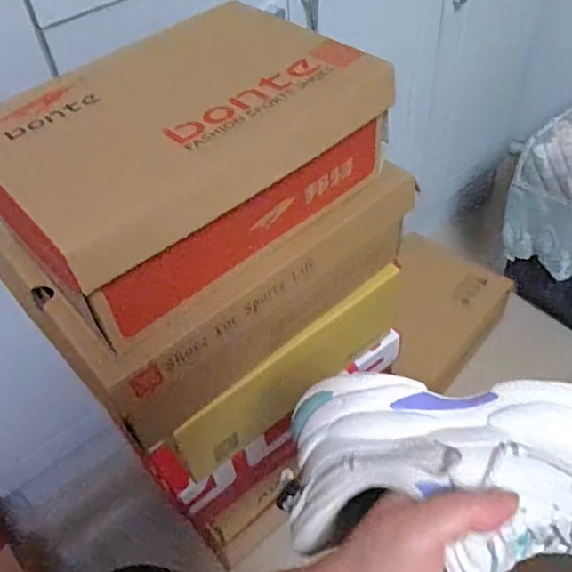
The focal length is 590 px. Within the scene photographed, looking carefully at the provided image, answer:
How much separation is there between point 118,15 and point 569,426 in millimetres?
537

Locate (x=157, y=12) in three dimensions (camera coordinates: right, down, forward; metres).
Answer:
(-0.136, -0.288, 0.603)

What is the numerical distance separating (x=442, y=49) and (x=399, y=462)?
0.790m

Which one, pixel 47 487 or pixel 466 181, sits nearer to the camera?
pixel 47 487

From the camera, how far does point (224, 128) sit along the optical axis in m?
0.431

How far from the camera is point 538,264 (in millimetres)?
1038

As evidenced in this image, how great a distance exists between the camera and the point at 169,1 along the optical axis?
0.604 meters

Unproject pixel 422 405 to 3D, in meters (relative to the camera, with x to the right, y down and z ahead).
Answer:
(0.087, 0.076, 0.385)

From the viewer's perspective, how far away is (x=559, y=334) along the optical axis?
1.125m

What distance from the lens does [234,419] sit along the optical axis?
59.8 centimetres

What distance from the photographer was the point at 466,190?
1.330m

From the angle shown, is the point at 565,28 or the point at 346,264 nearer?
the point at 346,264

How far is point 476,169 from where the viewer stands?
51.59 inches

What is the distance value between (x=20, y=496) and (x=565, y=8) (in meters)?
1.324

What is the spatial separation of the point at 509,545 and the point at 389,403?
10.2 cm

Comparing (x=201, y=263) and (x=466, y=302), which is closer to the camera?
(x=201, y=263)

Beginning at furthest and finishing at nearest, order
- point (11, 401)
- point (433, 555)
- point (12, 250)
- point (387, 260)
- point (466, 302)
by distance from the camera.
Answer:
point (466, 302) → point (11, 401) → point (387, 260) → point (12, 250) → point (433, 555)

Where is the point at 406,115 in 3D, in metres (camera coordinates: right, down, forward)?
(0.200, -0.285, 0.979)

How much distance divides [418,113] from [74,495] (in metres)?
0.860

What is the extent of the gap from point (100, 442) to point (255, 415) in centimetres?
44.9

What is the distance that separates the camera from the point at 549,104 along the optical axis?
4.142 ft

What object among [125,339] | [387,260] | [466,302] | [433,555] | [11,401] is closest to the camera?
[433,555]

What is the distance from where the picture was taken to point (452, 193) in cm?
131.9
